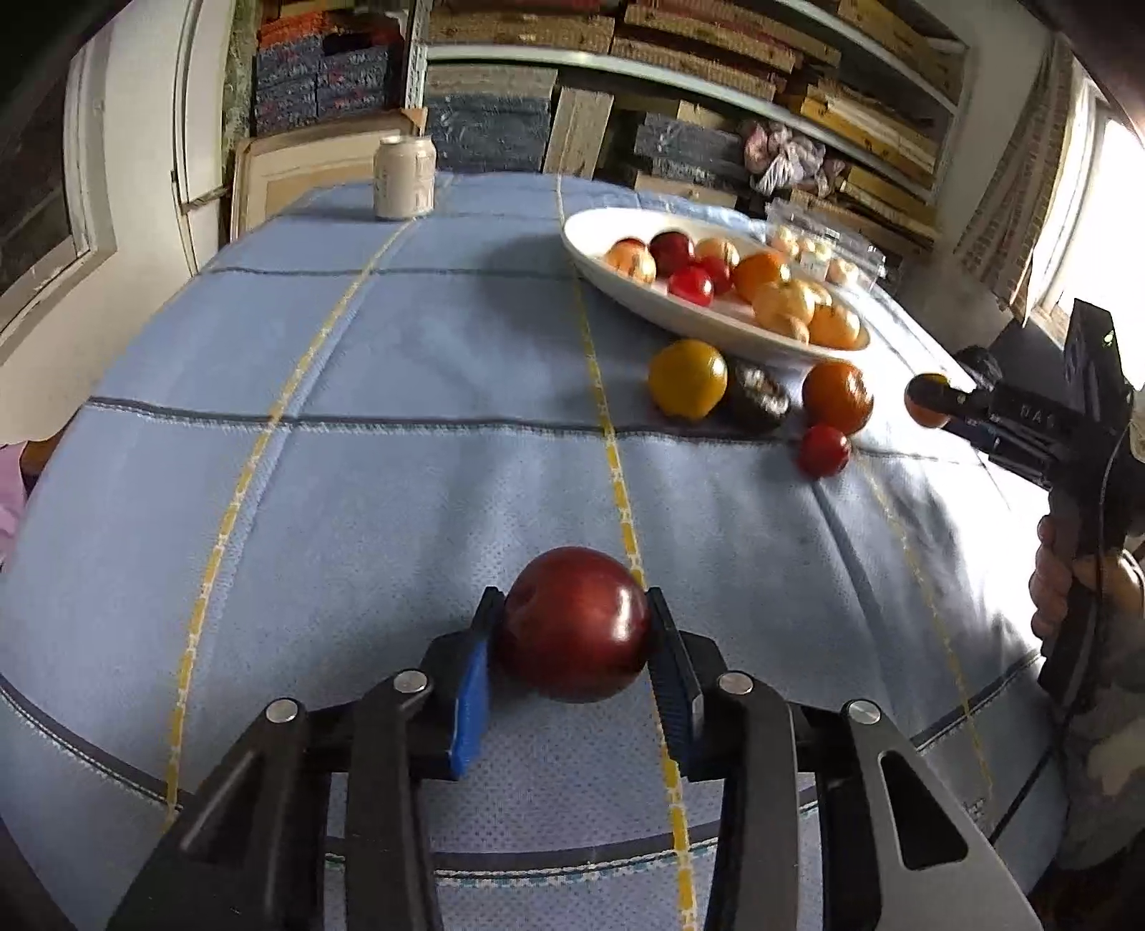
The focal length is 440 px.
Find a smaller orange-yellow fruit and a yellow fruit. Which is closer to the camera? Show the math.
Smaller orange-yellow fruit: at (630, 260), depth: about 25.7 cm
Yellow fruit: at (685, 373), depth: about 19.1 cm
Depths: 19.1 < 25.7
Closer: yellow fruit
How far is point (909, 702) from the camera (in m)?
0.126
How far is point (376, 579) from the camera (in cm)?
13.3
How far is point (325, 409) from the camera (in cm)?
17.8
